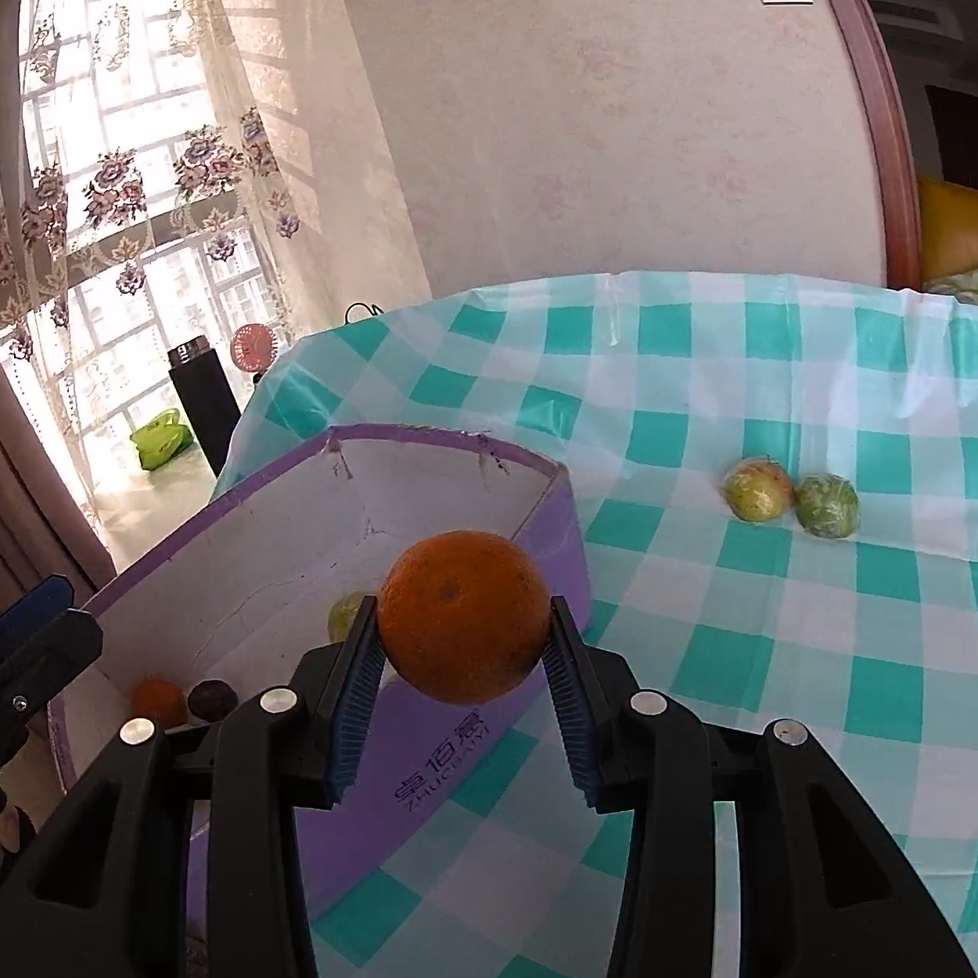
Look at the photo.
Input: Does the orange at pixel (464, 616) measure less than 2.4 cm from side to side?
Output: No.
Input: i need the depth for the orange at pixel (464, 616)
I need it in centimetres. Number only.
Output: 9.9
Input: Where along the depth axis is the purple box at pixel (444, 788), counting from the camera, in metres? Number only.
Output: 0.224
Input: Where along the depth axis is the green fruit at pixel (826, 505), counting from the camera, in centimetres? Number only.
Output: 29.5
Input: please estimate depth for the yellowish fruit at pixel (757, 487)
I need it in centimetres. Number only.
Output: 33.6
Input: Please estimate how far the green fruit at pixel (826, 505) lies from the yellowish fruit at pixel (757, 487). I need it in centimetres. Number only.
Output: 6.2
